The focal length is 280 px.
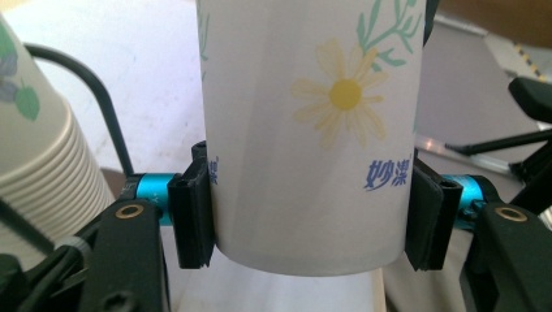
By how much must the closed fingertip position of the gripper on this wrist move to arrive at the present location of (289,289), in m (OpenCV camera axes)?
(0.001, 0.092, 0.097)

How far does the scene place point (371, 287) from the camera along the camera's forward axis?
222mm

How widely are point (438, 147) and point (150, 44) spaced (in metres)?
1.222

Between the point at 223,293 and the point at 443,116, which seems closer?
the point at 223,293

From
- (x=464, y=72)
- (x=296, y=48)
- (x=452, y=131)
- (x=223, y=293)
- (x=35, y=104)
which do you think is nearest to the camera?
(x=296, y=48)

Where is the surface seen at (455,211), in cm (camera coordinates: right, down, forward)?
(4.0, 1.2, 6.2)

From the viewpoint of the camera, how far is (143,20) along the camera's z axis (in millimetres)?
432

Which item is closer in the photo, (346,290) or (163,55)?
(346,290)

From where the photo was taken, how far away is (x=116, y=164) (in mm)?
256

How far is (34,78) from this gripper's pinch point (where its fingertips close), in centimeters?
11.7

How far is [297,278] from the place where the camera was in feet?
0.715

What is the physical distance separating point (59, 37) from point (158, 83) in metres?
0.160

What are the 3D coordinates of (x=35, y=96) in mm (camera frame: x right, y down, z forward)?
(-101, -25, 117)

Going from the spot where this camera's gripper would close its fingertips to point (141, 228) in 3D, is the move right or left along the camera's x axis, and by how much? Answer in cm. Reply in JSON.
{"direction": "left", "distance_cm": 3.7}

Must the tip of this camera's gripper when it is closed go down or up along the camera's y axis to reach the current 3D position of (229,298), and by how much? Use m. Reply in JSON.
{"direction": "down", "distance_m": 0.094}

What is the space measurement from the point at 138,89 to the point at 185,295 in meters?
0.240

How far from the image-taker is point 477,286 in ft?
0.190

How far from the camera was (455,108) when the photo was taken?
1471 millimetres

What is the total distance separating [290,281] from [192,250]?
0.168 meters

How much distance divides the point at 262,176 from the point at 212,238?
2.6cm

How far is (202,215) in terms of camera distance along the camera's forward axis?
66mm

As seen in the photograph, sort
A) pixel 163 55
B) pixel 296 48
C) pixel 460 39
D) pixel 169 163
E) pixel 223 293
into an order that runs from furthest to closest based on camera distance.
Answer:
1. pixel 460 39
2. pixel 163 55
3. pixel 169 163
4. pixel 223 293
5. pixel 296 48

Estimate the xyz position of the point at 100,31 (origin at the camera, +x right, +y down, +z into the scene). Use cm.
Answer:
(-24.5, -17.3, 39.1)

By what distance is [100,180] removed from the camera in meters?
0.179

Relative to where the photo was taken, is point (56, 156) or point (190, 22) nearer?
point (56, 156)

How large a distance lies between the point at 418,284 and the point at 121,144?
0.383 metres

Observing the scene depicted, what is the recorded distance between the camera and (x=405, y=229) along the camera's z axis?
69mm
